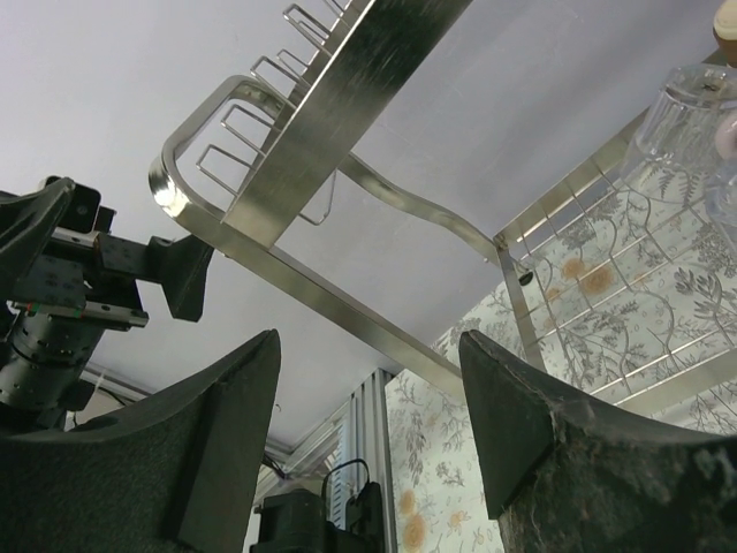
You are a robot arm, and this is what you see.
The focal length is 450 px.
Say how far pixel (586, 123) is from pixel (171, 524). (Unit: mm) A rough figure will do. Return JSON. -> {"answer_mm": 615}
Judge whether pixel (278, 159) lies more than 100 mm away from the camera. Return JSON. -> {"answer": true}
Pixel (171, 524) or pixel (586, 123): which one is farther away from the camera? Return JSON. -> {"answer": "pixel (586, 123)"}
